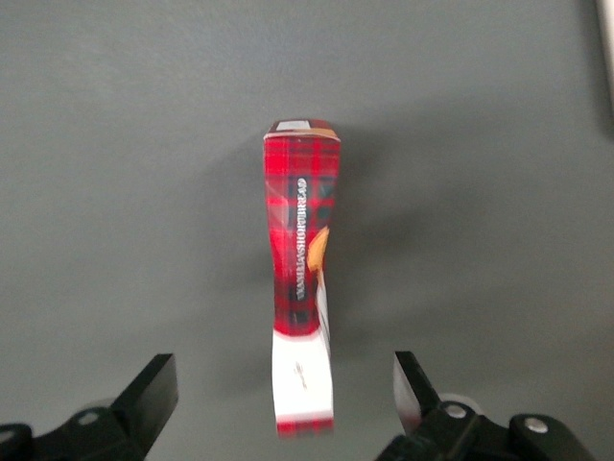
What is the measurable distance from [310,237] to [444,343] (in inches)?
9.36

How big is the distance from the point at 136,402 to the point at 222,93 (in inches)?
9.06

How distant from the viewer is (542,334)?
374 millimetres

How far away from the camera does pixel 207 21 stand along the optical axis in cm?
26.5

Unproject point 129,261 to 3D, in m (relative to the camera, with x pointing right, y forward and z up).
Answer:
(-0.155, 0.319, -0.023)

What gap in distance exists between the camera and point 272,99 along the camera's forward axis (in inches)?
11.19

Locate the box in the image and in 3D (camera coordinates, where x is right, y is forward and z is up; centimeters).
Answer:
[300, 230], at (-0.5, 20.1, 0.2)

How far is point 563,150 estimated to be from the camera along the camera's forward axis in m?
0.312

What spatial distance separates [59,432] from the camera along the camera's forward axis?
100 mm

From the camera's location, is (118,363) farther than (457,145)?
Yes

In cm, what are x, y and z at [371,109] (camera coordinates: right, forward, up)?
(4.9, 29.2, 9.8)

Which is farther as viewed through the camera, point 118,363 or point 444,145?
point 118,363

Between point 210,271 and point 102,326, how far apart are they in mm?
115

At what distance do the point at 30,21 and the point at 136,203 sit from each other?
13.9cm

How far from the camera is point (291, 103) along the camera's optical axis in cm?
28.6

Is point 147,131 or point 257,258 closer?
point 147,131

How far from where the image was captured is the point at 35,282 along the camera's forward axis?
1.048ft

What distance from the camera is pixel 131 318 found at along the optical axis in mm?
337
